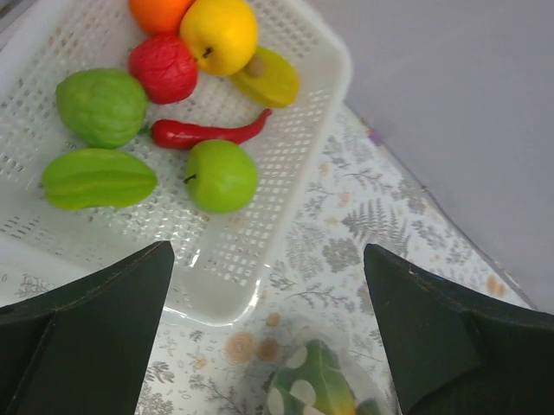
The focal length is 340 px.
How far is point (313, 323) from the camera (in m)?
0.480
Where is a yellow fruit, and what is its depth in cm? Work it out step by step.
Pixel: (218, 30)
Endpoints: (182, 38), (256, 38)
Size in the image = 256 - 182 = 74 px
Real size ≈ 7.5 cm
Distance from the camera = focal length · real size / size in the image = 340 · 7.5 / 74 = 34.5 cm
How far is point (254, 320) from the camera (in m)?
0.436
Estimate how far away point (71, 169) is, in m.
0.295
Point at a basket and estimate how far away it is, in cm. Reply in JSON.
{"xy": [66, 36], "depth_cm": 27.2}
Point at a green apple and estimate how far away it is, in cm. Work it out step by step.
Pixel: (222, 172)
Endpoints: (221, 140), (221, 213)
Size in the image = 213 - 140 = 73 px
Real size ≈ 7.5 cm
Distance from the camera = focal length · real size / size in the image = 340 · 7.5 / 73 = 34.9 cm
